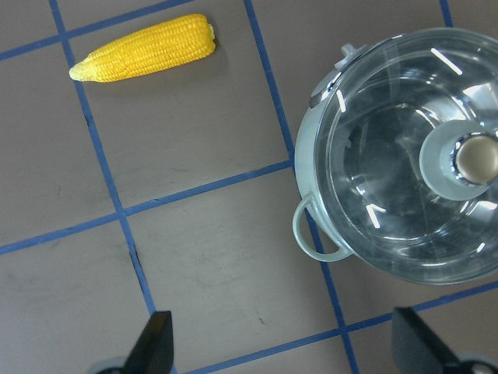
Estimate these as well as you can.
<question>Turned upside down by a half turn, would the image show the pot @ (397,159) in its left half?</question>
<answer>yes</answer>
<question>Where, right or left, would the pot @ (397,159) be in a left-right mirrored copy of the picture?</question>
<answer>left</answer>
